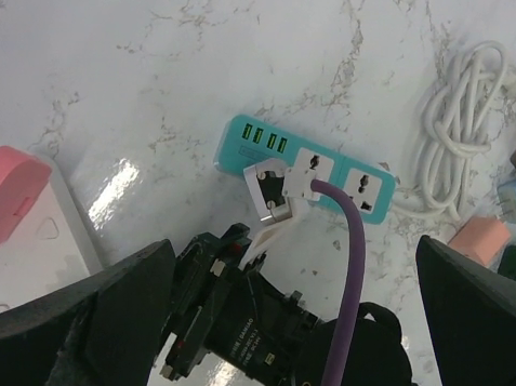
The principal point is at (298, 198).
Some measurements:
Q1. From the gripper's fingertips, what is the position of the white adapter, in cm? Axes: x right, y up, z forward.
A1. (-1.2, 2.6, 12.0)

